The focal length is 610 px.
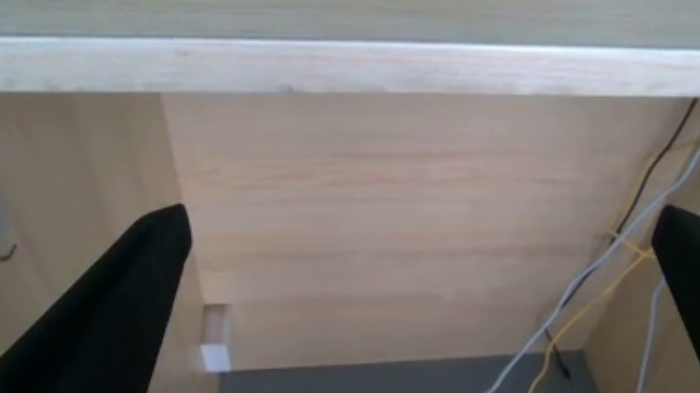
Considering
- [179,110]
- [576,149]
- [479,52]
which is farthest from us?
[576,149]

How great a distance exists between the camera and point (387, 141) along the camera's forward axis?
800mm

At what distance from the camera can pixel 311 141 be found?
2.578ft

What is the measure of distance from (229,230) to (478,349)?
0.555m

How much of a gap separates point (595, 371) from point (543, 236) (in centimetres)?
36.1

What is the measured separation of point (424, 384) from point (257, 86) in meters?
0.981

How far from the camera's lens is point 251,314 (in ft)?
3.294

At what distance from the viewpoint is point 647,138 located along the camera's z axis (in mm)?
836

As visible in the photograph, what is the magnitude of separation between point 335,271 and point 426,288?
0.526 ft

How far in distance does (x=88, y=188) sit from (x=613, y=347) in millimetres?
927

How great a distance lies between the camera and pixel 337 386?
1.100 metres

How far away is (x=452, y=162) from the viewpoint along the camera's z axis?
2.731 feet

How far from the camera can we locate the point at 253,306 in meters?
0.993

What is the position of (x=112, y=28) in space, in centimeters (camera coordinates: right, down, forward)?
(-7.8, -5.4, 21.1)

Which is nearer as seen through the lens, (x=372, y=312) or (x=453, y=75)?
(x=453, y=75)

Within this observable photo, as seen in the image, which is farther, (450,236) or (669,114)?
(450,236)

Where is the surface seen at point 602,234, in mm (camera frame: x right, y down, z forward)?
(398, 63, 962)

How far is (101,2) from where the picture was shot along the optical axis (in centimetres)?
21.9

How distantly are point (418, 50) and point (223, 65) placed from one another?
66 millimetres

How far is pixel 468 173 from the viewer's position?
0.848 meters

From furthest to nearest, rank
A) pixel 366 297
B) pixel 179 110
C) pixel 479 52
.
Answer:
pixel 366 297 → pixel 179 110 → pixel 479 52

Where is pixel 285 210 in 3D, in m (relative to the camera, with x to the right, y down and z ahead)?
(-0.091, 0.024, 0.856)
